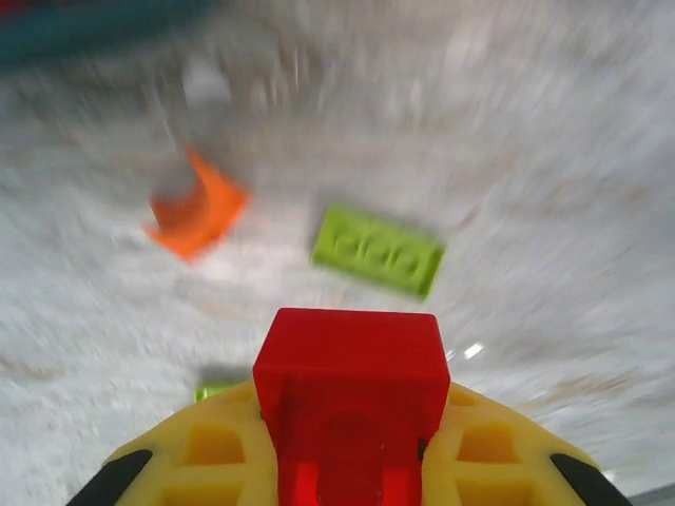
In this picture, how far from the camera is the green brick at x=387, y=253? Measure in meters. Answer in JSON.
Answer: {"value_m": 0.209}
The green brick at x=387, y=253: how long? Measure in meters. Answer in JSON.
Answer: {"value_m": 0.062}
Could you tell me whether the green brick at x=387, y=253 would fit into a gap 0.06 m wide? Answer in JSON.
Answer: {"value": true}
If I'm looking through this camera, how far away is the red lego at x=352, y=419? Measure in meters. Answer in JSON.
Answer: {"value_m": 0.064}
Now find how far the red lego at x=352, y=419 is from the green brick at x=387, y=253. Measure in meters. Answer in JSON.
Answer: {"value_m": 0.149}
